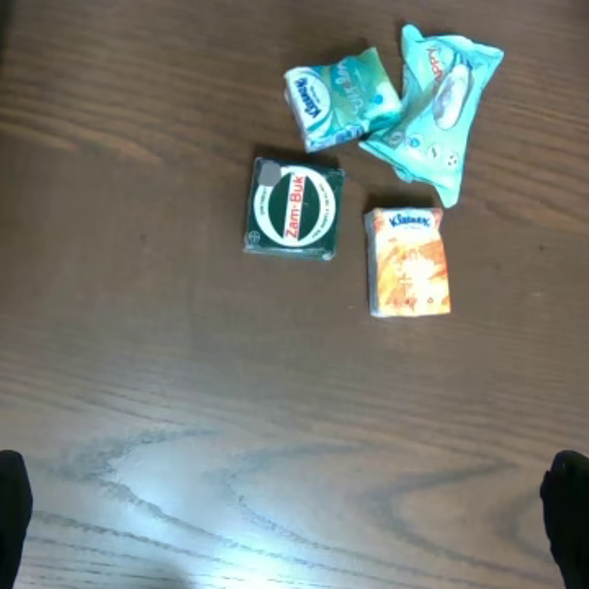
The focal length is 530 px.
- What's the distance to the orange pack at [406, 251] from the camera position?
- It's roughly 35.7 centimeters from the lens.
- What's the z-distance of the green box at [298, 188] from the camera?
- Estimated at 36.2 centimeters.
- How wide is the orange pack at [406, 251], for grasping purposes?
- The orange pack at [406, 251]: about 5.1 centimeters.
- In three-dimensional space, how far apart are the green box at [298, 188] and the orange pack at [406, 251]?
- approx 8.4 centimeters
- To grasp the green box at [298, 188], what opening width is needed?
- 6.0 centimeters wide.
